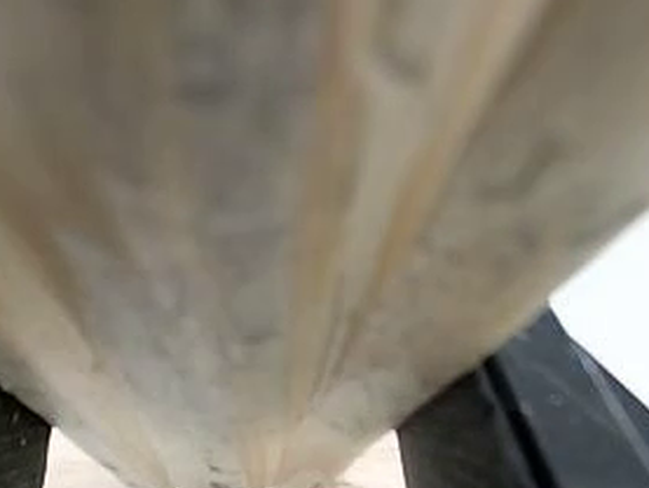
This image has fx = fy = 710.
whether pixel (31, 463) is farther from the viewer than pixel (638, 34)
Yes.
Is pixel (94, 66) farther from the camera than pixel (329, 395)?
No.
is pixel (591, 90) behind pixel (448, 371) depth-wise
No.
